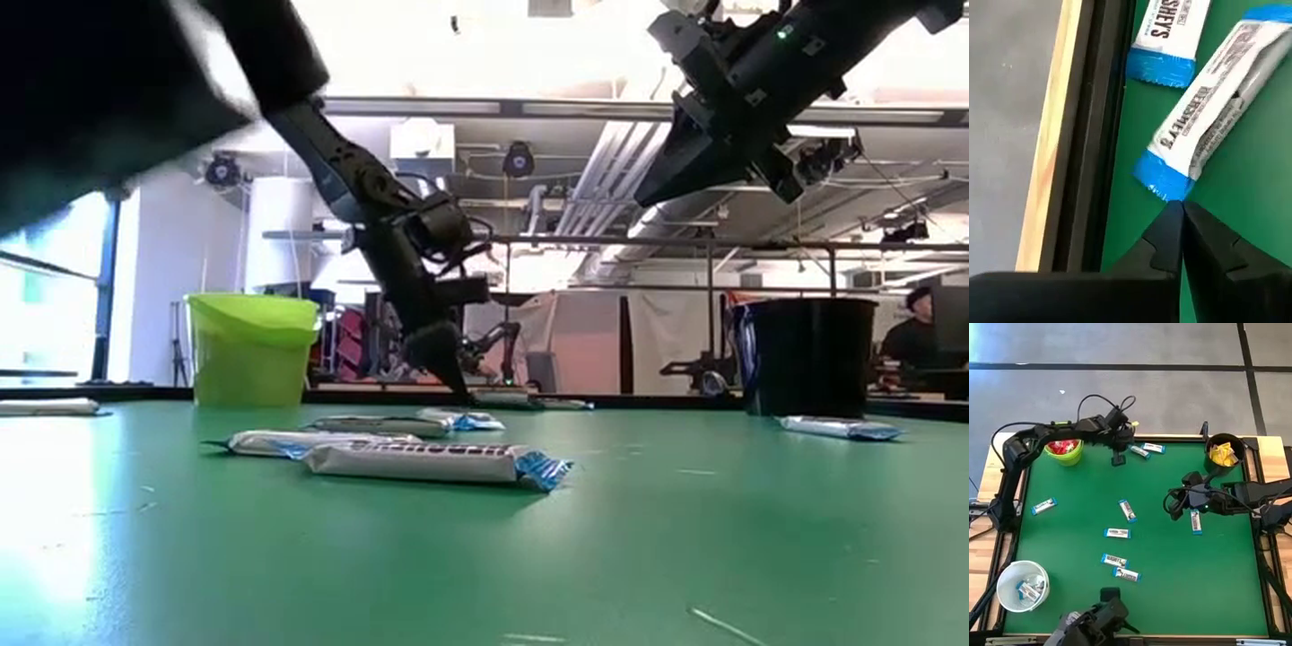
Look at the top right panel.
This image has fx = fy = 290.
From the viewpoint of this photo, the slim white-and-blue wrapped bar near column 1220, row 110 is 11.4 cm away.
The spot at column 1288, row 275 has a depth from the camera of 3.5 cm.
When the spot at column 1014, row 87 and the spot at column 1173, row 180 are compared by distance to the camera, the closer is the spot at column 1173, row 180.
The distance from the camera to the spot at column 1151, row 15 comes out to 13.3 cm.
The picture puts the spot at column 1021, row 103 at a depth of 124.5 cm.
